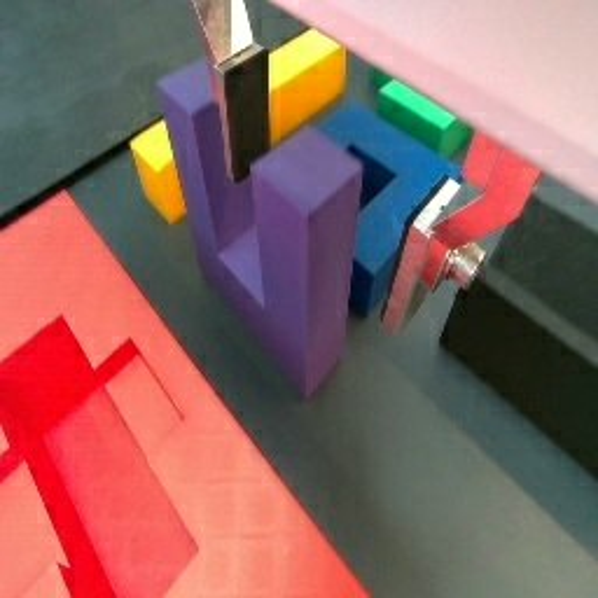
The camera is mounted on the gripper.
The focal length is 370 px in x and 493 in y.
1. is the surface at column 293, row 452 further away than 90 millimeters from cam
Options: No | Yes
Yes
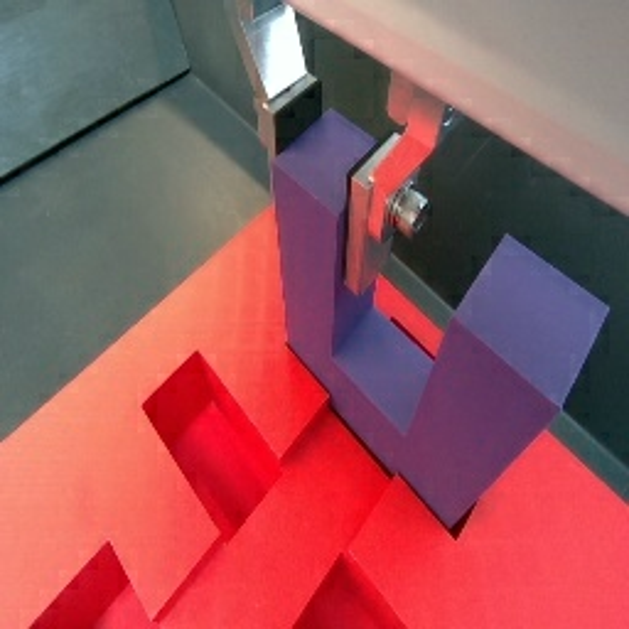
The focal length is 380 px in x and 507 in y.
2. is the surface at column 328, row 423 further away than 80 millimeters from cam
Options: No | Yes
Yes
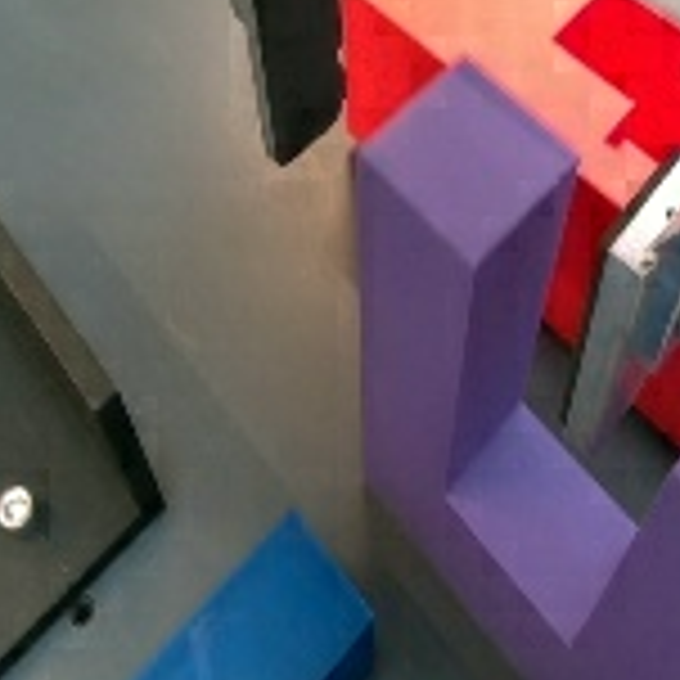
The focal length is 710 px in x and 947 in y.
3. is the surface at column 475, row 164 further away than 300 millimeters from cam
Options: No | Yes
No
